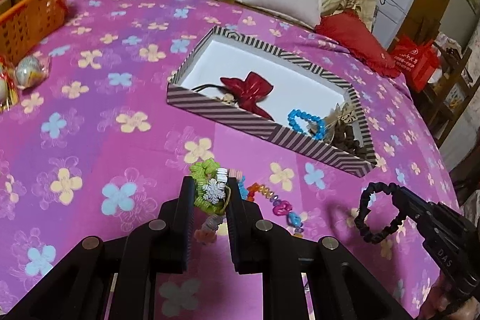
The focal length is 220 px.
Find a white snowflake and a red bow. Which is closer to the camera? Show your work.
White snowflake: at (214, 189), depth ≈ 11.2 cm
Red bow: at (247, 92), depth ≈ 31.1 cm
Comparison: 11.2 < 31.1
Closer to the camera: white snowflake
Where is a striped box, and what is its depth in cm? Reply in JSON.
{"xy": [196, 103], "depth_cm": 27.6}
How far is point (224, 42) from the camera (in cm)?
42.9
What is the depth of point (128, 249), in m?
0.060
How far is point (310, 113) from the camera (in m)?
0.351
